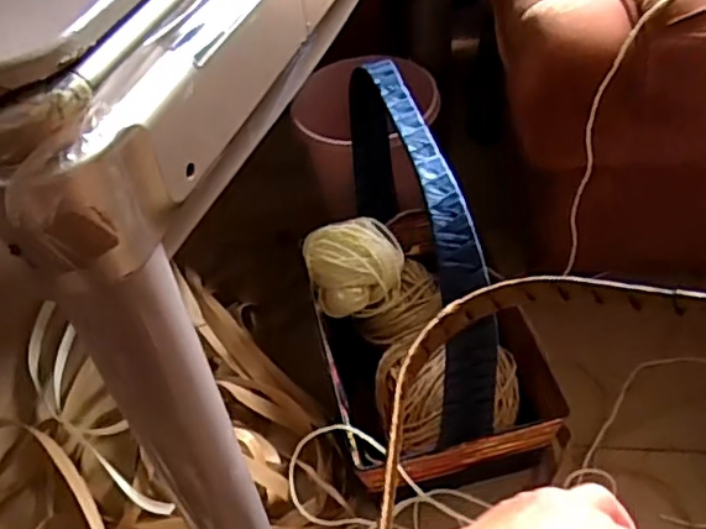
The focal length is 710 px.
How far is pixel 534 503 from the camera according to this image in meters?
0.289

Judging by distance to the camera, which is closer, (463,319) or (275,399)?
(463,319)

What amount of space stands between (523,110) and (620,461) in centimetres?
49.7

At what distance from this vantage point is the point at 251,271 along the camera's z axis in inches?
50.74

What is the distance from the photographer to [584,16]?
82.5cm

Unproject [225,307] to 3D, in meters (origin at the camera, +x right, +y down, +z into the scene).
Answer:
(-0.207, 0.069, 1.163)

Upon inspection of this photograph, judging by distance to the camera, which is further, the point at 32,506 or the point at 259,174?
the point at 259,174

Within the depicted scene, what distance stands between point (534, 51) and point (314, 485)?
61.9 cm

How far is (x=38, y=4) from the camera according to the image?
398 millimetres

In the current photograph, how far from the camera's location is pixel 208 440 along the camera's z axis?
22.38 inches

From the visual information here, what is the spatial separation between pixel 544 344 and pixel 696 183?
1.059 ft

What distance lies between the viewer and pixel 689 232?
107.5cm

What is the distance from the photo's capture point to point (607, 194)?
116.5cm

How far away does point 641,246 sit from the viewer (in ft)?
3.866

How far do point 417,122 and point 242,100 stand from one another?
34.1 cm

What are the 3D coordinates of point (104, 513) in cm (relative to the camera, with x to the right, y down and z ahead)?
(-33.6, 33.7, 96.7)

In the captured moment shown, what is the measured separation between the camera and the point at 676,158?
994mm

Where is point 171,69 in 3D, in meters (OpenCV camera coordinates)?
(-0.100, -0.107, 0.393)

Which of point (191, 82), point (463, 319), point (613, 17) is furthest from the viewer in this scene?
point (613, 17)

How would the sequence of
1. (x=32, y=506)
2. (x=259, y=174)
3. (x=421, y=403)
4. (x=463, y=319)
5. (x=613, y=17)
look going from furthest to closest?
1. (x=259, y=174)
2. (x=32, y=506)
3. (x=421, y=403)
4. (x=613, y=17)
5. (x=463, y=319)

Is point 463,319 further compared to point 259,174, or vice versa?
point 259,174

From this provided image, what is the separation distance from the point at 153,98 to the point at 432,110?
0.853 meters

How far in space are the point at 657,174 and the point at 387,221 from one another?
409 mm
